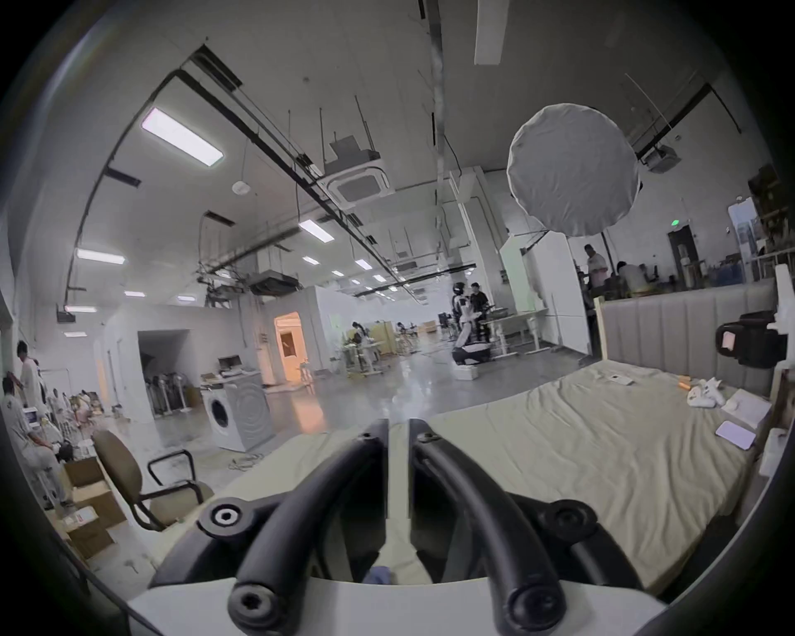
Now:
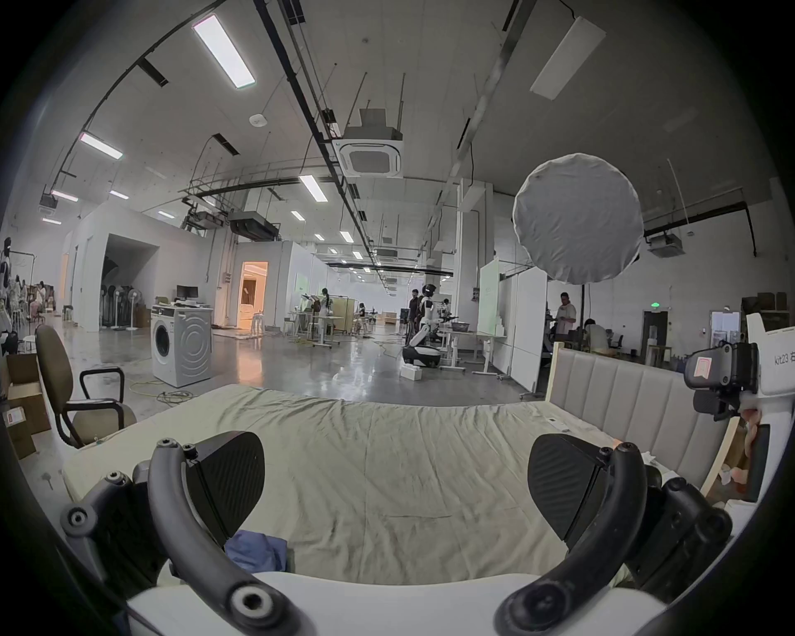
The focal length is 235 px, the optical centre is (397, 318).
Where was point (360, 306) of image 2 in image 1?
[398, 325]
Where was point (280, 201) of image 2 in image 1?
[290, 252]
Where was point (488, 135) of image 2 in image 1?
[457, 121]
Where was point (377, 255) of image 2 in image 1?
[397, 271]
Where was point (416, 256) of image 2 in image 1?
[435, 259]
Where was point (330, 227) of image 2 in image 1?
[345, 261]
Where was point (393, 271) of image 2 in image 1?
[419, 281]
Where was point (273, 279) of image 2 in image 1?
[307, 326]
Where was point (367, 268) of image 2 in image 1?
[392, 287]
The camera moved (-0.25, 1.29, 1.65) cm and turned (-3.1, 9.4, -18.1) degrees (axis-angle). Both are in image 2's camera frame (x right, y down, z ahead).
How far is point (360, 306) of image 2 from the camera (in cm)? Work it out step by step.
Same point in image 1: (398, 325)
Lens distortion: small
With the camera's turn undone = (398, 325) rotated by (3.1, -9.4, 18.1) degrees = (360, 306)
Disparity in x = 360 - 360 = 0 px, too small to triangulate
Estimated depth ≈ 761.2 cm
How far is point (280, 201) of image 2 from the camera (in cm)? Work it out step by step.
Same point in image 1: (290, 252)
Lens distortion: too large to triangulate
Estimated depth ≈ 678.0 cm
